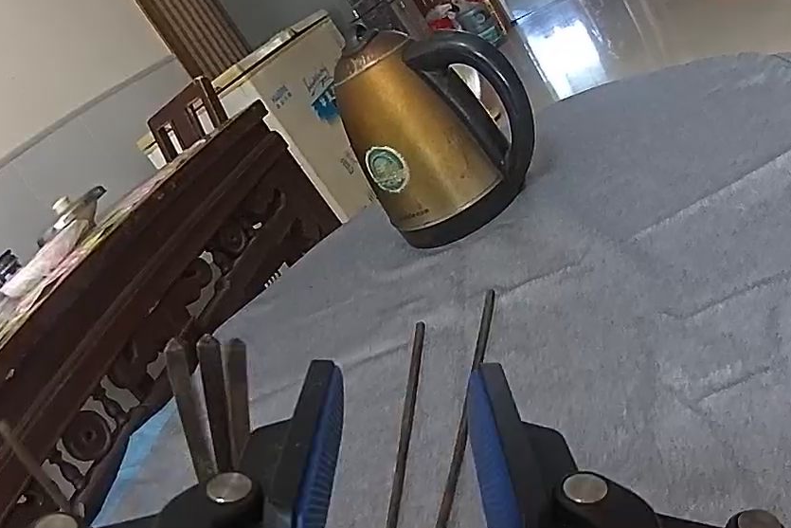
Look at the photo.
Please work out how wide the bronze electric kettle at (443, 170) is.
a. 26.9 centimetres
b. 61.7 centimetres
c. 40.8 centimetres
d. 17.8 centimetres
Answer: d. 17.8 centimetres
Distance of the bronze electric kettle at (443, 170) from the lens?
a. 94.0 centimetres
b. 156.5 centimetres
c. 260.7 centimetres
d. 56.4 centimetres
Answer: d. 56.4 centimetres
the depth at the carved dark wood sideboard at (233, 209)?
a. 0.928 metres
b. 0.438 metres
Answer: a. 0.928 metres
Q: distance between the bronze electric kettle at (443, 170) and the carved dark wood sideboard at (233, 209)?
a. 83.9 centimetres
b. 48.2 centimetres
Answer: b. 48.2 centimetres
